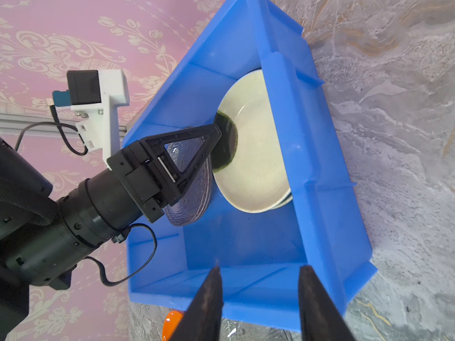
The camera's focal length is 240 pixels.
Along the tool axis, the cream plate at pixel (x=253, y=185) sits beyond the tool tip by 169 millimeters.
